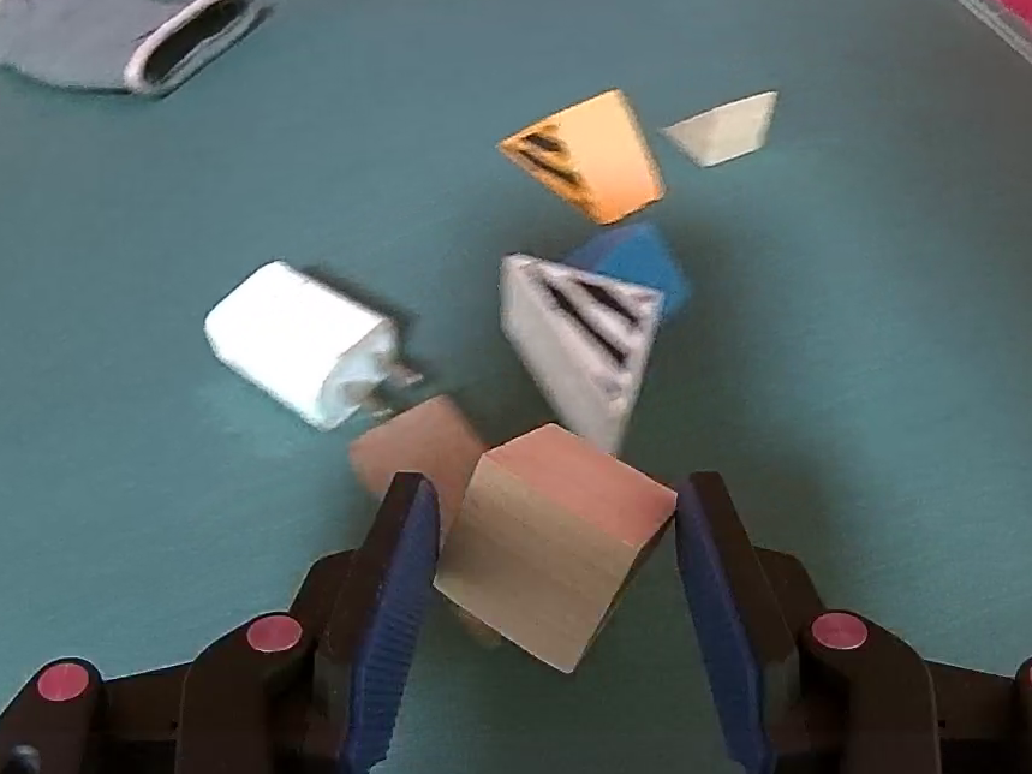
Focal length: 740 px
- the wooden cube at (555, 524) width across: 2.9 cm
